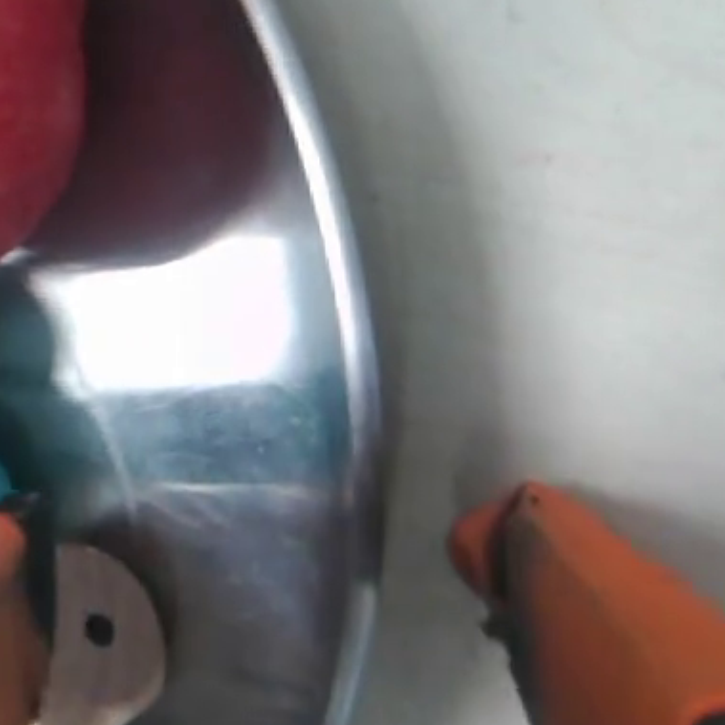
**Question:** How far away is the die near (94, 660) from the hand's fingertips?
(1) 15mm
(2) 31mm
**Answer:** 2

